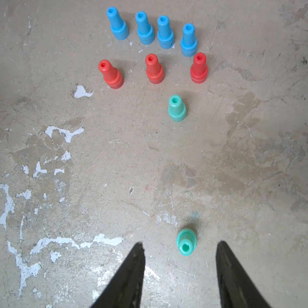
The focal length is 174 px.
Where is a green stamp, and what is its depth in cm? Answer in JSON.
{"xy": [186, 241], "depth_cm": 19.5}
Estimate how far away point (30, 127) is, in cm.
27.1
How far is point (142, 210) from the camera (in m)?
0.24
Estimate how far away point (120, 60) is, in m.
0.29
